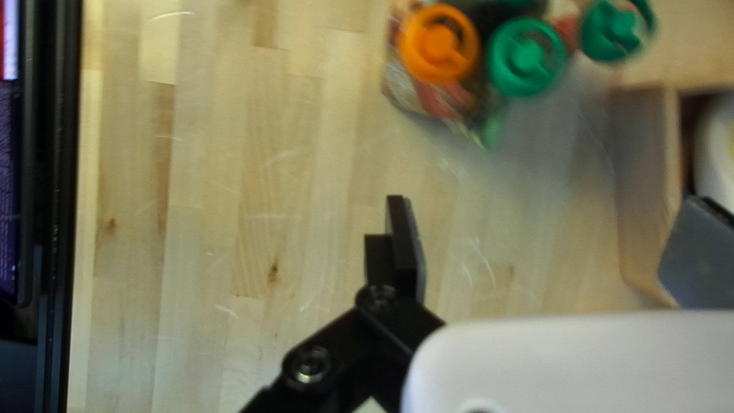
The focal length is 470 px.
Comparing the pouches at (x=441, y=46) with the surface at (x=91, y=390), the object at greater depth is the surface at (x=91, y=390).
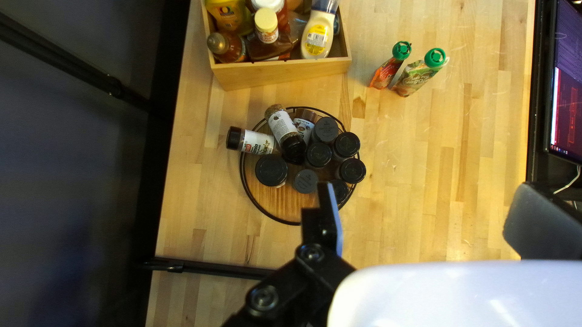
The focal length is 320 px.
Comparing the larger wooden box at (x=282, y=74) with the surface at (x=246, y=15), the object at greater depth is the larger wooden box at (x=282, y=74).
